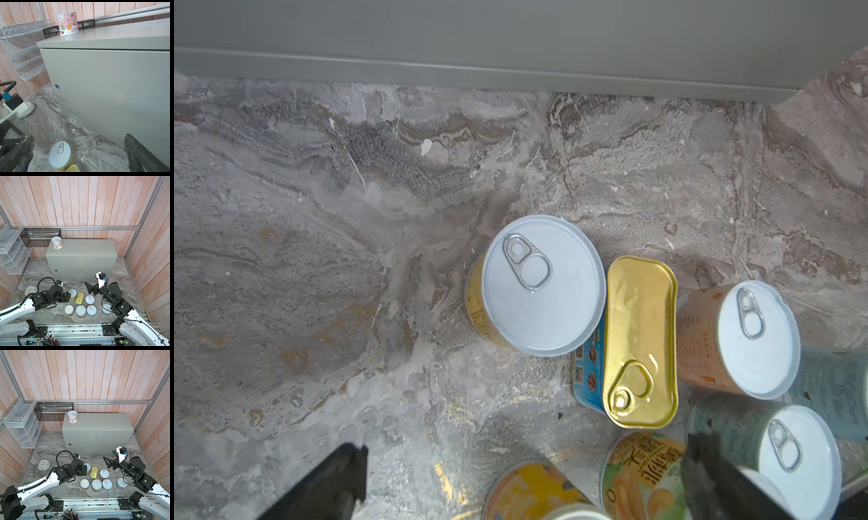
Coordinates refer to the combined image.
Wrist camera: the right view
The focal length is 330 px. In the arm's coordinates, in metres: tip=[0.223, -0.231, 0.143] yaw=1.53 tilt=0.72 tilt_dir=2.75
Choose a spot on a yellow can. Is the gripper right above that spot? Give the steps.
Yellow can: at (542, 283)
Where the gripper would land: (458, 393)
Offset right in the image ~ 0.037 m
Offset up in the image ~ 0.062 m
Image right, in the arm's axes = (cos(yaw), sin(yaw)) = (cos(1.53), sin(1.53)) = (0.041, 0.999)
Image up, in the arm's axes = (-sin(yaw), cos(yaw)) = (-0.999, 0.041)
Move = offset right * image right + offset up * image up = 0.037 * (0.041, 0.999) + 0.062 * (-0.999, 0.041) = (-0.060, 0.040) m
Goal = tip + move = (0.223, -0.231) + (-0.060, 0.040) = (0.163, -0.191) m
Distance to move = sqrt((-0.060)**2 + 0.040**2) = 0.072 m
Lined up (within 0.02 m)? 0.072 >= 0.02, so no
